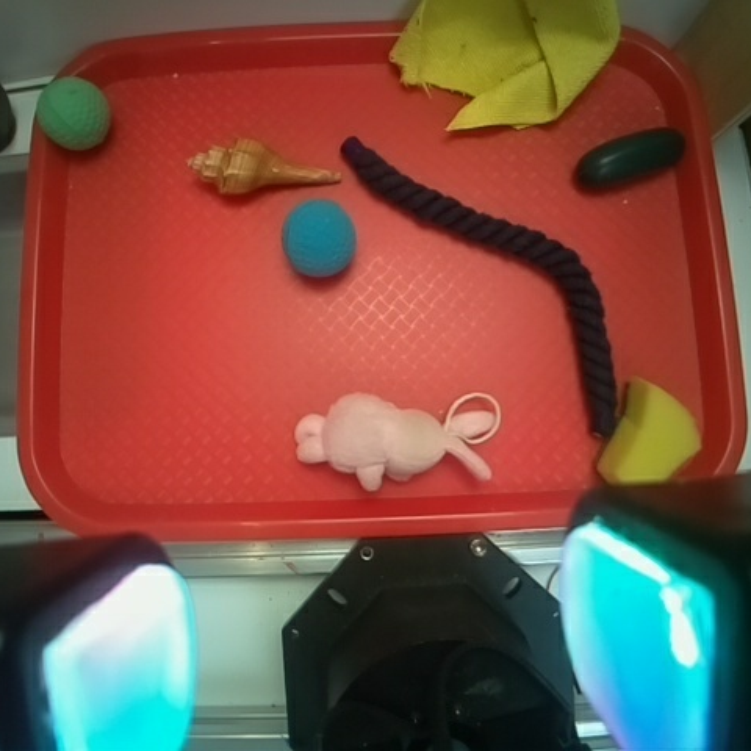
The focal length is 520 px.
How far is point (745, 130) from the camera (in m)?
0.303
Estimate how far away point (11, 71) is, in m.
0.303
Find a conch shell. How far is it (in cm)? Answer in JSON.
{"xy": [260, 168], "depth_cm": 28.5}
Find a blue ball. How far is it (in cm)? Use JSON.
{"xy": [318, 238], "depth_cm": 27.6}
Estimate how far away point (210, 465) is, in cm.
28.9
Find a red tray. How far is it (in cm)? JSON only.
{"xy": [143, 407], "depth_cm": 29.1}
